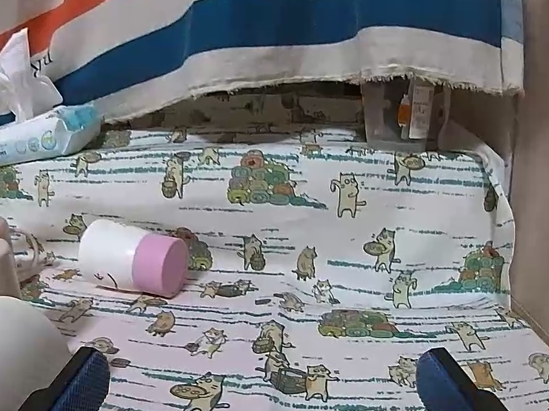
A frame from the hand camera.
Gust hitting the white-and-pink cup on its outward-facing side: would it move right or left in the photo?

right

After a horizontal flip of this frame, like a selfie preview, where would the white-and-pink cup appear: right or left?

right

